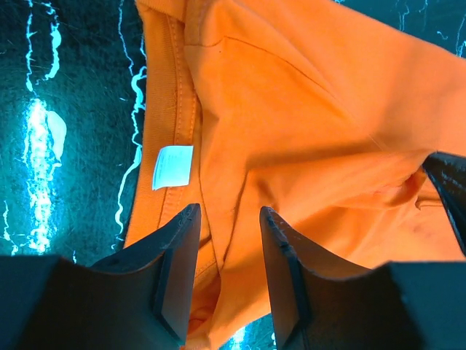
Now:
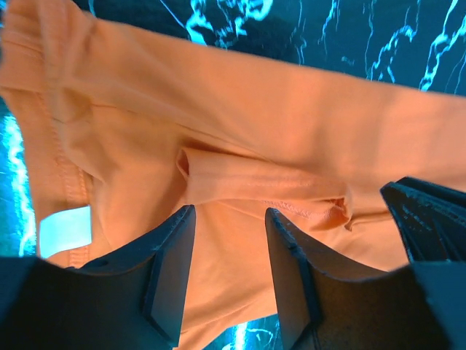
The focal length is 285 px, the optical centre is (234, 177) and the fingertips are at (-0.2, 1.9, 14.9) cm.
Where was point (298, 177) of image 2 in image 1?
[382, 144]
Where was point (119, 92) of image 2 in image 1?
[255, 26]
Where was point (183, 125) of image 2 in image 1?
[300, 70]
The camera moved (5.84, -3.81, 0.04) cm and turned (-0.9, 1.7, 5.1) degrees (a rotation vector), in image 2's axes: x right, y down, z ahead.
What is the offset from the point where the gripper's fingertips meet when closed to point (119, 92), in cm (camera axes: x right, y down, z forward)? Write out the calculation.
Same point in image 1: (255, 26)
Lens distortion: small
Without the rotation = (255, 26) rotated by (0.9, -1.7, -5.1) degrees = (233, 19)
Disparity in x = 233 - 119 = 114 px
Pixels from centre = 233 - 234 = -1 px
Depth = (focal length * move right - pixels from centre * move ahead) / disparity = (285 * 5.84 - (-1) * 0.04) / 114 = (1664.4 - (-0.04)) / 114 = 1664.44 / 114 = 14.6 cm
Right of the camera = (x - centre x) * depth / focal length = (119 - 234) * 14.6 / 285 = -5.9 cm
Down from the camera = (y - centre y) * depth / focal length = (92 - 177) * 14.6 / 285 = -4.4 cm
From the fingertips = (right, down, depth) - fingertips = (-5.9, -4.4, 14.6) - (-0.2, 1.9, 14.9) = (-5.7, -6.3, -0.3) cm
Between the fingers? no
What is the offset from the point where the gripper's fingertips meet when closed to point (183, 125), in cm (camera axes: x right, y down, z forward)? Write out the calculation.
Same point in image 1: (300, 70)
Lens distortion: small
Without the rotation = (300, 70) rotated by (0.9, -1.7, -5.1) degrees = (282, 60)
Disparity in x = 282 - 183 = 99 px
Pixels from centre = 282 - 234 = 48 px
Depth = (focal length * move right - pixels from centre * move ahead) / disparity = (285 * 5.84 - 48 * 0.04) / 99 = (1664.4 - 1.92) / 99 = 1662.48 / 99 = 16.8 cm
Right of the camera = (x - centre x) * depth / focal length = (183 - 234) * 16.8 / 285 = -3.0 cm
Down from the camera = (y - centre y) * depth / focal length = (125 - 177) * 16.8 / 285 = -3.1 cm
From the fingertips = (right, down, depth) - fingertips = (-3.0, -3.1, 16.8) - (-0.2, 1.9, 14.9) = (-2.8, -5.0, 1.9) cm
Between the fingers? no
